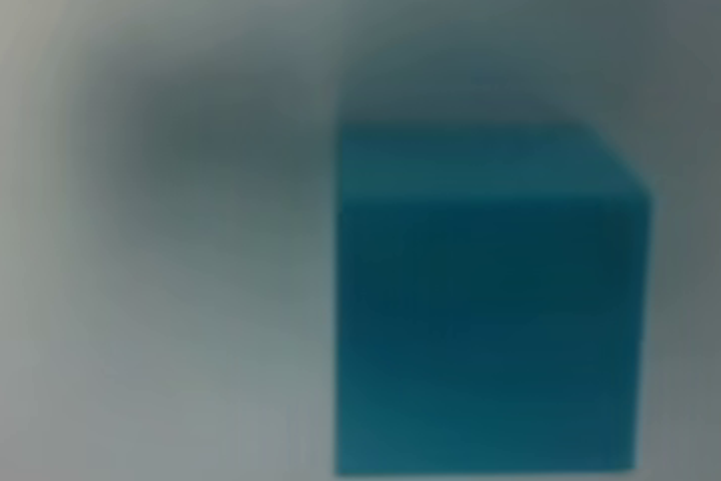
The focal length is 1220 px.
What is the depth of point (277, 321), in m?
0.210
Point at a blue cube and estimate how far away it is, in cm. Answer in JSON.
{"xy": [495, 241], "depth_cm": 16.3}
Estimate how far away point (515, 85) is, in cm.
20.3
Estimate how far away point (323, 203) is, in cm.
20.5
